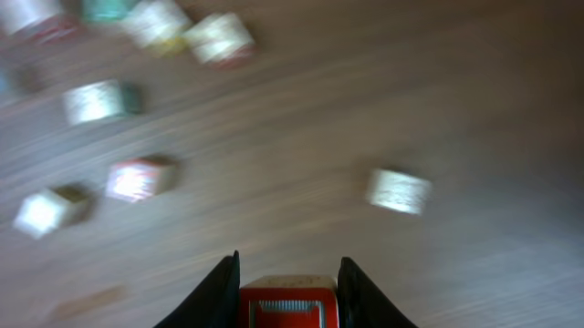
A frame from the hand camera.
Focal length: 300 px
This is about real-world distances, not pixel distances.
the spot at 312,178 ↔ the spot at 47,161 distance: 26.2 centimetres
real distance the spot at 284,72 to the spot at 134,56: 14.4 centimetres
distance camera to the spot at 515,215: 28.0 centimetres
